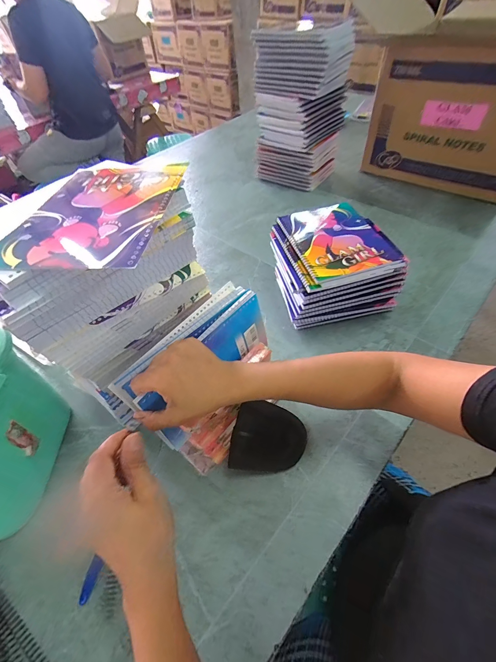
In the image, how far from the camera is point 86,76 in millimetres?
1530

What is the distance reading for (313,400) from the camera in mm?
341

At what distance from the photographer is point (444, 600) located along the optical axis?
21.1 cm

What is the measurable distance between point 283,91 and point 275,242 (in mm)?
490

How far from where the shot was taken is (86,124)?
1.67 m

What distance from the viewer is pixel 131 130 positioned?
2341 mm

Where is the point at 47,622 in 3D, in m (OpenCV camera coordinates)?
(-0.232, 0.336, 0.336)

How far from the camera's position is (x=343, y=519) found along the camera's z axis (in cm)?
37.6

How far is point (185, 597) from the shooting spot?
1.107ft

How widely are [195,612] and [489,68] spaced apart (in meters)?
1.17

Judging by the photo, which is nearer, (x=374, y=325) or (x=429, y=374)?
(x=429, y=374)

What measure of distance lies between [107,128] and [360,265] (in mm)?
1958

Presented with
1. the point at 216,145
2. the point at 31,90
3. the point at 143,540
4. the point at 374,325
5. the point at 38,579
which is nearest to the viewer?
the point at 143,540

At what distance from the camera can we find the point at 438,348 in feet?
1.69

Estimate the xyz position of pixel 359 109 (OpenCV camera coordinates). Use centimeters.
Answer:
(49.0, -97.6, 128.0)

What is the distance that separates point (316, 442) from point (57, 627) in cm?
37.8

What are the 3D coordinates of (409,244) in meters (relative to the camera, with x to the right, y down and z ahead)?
(0.400, -0.215, 0.721)

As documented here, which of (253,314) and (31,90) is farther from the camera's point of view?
(31,90)

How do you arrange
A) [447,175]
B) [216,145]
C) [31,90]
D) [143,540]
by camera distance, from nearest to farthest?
[143,540], [447,175], [216,145], [31,90]

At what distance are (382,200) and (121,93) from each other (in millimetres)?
2091

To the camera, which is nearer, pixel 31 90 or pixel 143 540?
pixel 143 540

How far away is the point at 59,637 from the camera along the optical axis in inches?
12.84

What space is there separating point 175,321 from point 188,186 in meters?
0.72
